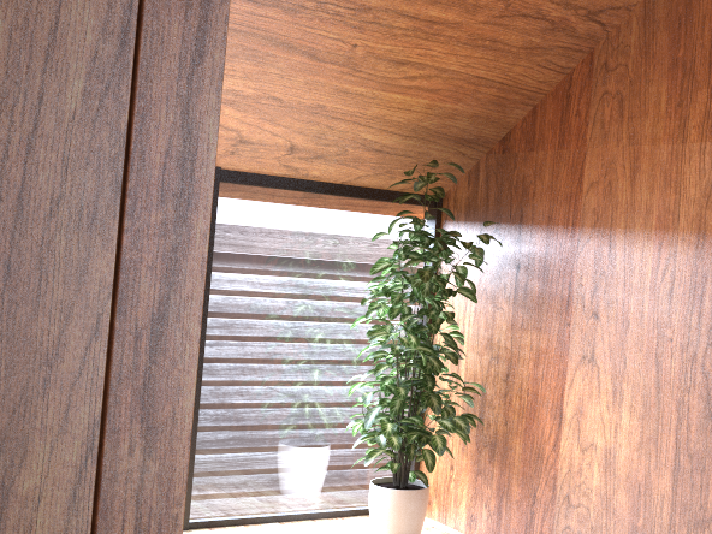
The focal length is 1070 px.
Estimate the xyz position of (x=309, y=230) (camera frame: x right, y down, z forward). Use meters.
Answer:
(-0.21, -0.17, 4.92)

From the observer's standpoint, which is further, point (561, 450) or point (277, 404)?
point (277, 404)

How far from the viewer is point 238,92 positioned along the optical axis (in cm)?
420

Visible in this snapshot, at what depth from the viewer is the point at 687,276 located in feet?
12.5

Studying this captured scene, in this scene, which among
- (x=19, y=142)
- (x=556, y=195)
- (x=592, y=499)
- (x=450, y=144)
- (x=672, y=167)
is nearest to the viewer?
(x=19, y=142)

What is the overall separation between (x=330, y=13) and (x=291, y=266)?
54.3 inches

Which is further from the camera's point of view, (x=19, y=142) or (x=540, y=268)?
(x=540, y=268)

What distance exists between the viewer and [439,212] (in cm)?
523

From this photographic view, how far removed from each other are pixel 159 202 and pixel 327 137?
322 cm

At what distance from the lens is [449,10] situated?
13.0 ft

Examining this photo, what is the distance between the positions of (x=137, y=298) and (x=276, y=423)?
355 centimetres

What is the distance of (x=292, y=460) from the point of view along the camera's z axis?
4.95m

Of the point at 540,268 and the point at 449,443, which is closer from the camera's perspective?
the point at 540,268

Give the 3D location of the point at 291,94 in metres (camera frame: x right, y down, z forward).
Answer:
(-0.25, -0.69, 4.27)

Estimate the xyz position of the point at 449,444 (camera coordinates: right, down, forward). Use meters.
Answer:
(0.44, 0.84, 5.05)

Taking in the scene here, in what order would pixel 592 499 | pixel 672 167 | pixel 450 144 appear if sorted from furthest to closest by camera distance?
pixel 450 144 → pixel 592 499 → pixel 672 167

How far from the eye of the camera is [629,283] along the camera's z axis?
4.06m

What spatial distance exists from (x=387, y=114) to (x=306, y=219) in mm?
684

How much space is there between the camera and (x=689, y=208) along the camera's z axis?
381cm

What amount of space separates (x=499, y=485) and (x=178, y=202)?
3532mm

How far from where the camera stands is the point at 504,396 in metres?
4.70

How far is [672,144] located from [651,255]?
0.43 metres

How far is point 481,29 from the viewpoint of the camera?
13.4 feet
